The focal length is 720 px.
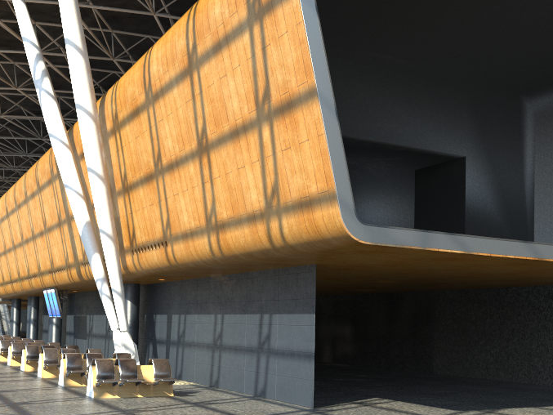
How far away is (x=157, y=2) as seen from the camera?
37.7 m

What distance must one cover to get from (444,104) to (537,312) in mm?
7687

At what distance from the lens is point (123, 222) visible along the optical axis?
66.9ft

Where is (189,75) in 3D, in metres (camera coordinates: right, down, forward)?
(-1.79, -2.67, 15.12)

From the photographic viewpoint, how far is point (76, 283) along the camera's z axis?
2709 cm

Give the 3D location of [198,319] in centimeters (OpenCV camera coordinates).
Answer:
(-223, 319, 2044)

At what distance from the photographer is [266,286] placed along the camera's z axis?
17.0 meters

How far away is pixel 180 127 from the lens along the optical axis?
52.3ft

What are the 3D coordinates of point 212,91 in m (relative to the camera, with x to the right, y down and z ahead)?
(-1.23, -2.23, 14.30)

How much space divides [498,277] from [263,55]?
29.4 ft

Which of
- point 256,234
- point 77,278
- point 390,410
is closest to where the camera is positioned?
point 256,234

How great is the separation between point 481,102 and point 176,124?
9.63 m

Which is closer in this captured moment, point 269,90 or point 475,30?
point 269,90

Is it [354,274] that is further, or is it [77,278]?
[77,278]

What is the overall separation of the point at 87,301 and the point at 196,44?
19793mm

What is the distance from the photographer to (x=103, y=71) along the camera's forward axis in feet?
152

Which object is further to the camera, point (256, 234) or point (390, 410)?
point (390, 410)

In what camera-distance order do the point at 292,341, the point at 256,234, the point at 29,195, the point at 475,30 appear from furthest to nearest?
the point at 29,195 → the point at 475,30 → the point at 292,341 → the point at 256,234

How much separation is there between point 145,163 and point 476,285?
34.1 feet

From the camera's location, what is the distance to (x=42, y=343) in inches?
1171

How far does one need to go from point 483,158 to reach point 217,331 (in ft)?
29.7

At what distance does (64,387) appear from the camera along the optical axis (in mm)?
18095

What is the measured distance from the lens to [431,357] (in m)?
27.1
